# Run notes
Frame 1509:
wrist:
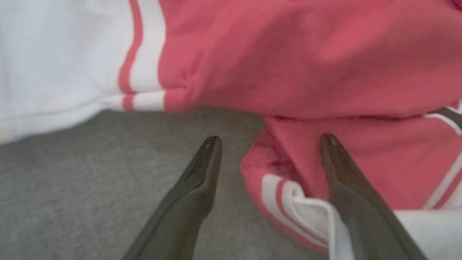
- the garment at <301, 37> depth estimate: 7.6 centimetres
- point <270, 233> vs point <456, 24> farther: point <270, 233>
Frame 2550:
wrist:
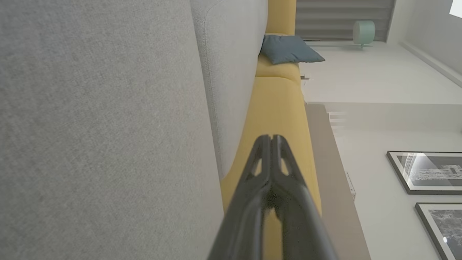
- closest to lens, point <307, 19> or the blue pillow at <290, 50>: the blue pillow at <290, 50>
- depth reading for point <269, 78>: 170.3 centimetres
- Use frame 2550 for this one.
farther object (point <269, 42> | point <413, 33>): point <413, 33>
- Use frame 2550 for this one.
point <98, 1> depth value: 19.0 centimetres
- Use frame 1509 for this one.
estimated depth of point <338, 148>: 8.8 centimetres
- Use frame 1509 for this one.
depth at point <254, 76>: 8.1 centimetres
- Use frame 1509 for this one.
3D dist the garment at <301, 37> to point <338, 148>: 4.2 centimetres
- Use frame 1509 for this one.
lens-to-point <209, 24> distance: 8.7 centimetres
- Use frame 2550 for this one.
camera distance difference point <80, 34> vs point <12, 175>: 3.4 centimetres
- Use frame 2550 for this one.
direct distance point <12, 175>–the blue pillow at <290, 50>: 196.3 centimetres
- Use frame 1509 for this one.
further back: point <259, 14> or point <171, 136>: point <171, 136>
